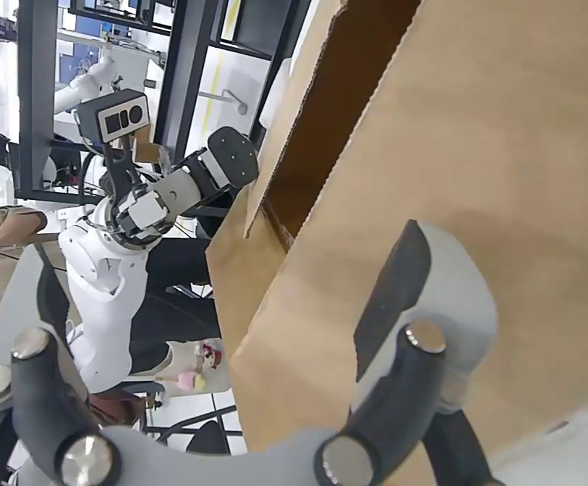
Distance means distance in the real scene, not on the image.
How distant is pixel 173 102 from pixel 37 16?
0.378 m

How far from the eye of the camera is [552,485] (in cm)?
29.6

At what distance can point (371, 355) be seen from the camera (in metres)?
0.090

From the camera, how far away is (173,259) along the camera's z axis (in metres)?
0.888

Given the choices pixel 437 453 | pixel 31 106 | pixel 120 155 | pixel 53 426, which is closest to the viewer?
pixel 53 426

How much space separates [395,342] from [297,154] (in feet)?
1.052

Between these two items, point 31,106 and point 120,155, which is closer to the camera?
point 120,155

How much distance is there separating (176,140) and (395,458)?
0.821 meters

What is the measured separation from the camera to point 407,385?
0.072m

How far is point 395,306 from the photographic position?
89 mm

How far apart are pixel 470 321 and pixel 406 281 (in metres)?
0.015

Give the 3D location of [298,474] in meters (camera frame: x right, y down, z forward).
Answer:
(0.000, 0.040, 0.065)

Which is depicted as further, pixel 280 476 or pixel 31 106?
pixel 31 106

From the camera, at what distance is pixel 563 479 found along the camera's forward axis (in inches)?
11.42

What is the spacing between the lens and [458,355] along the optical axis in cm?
8.2

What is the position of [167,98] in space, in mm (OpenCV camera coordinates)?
(-367, -406, 937)

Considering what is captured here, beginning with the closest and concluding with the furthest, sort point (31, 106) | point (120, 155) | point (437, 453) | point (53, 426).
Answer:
point (53, 426), point (437, 453), point (120, 155), point (31, 106)

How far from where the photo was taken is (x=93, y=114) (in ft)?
0.924

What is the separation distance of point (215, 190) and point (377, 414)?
29.7 cm

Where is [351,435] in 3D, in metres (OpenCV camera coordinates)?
(0.009, 0.034, 0.067)

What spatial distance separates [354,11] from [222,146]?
16.7cm

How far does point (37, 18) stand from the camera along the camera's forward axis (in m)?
0.518

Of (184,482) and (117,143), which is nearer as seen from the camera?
(184,482)
